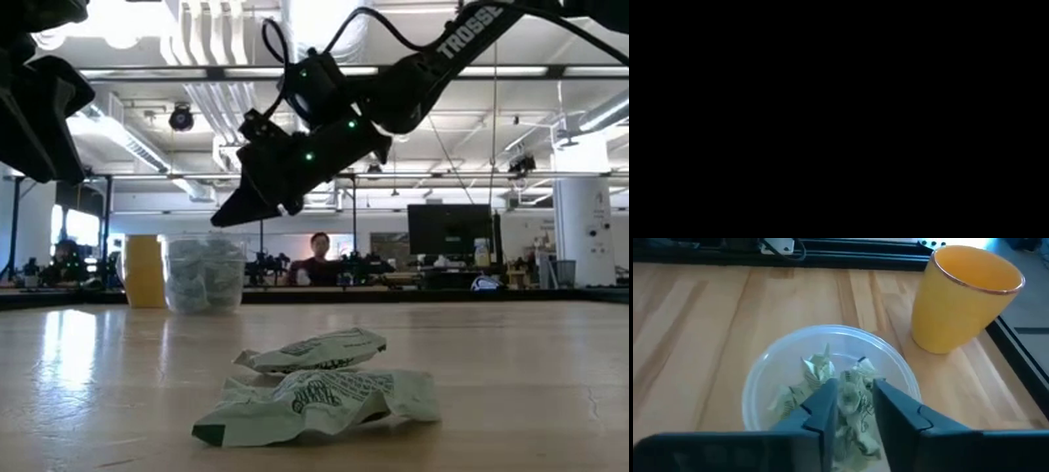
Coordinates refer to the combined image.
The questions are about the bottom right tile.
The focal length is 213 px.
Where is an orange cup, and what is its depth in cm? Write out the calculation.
Position in the image: (961, 300)
Edges: (920, 282), (993, 319)
Span in the image = sqrt((993 - 920)^2 + (319 - 282)^2) = 82 px
True span ≈ 8.0 cm
Depth = focal length * true span / span in the image = 213 * 8.0 / 82 = 20.8 cm
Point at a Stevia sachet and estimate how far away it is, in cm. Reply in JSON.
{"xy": [847, 397], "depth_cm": 13.4}
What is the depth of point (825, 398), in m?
0.082
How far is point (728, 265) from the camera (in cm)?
34.8
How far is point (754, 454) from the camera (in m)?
0.034
